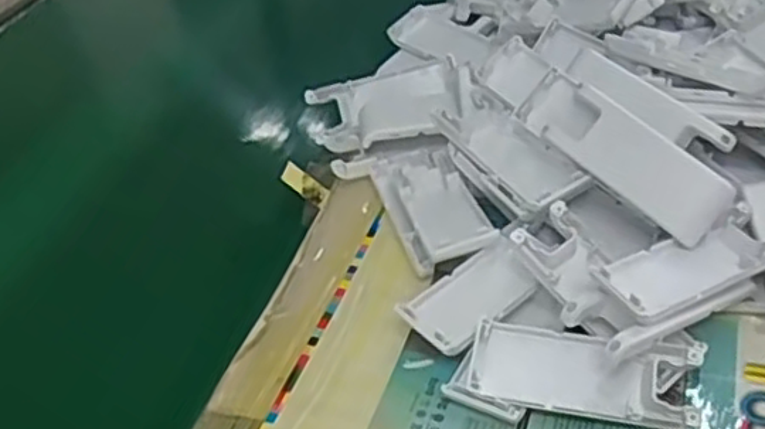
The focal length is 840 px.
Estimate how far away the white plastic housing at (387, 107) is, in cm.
56.1
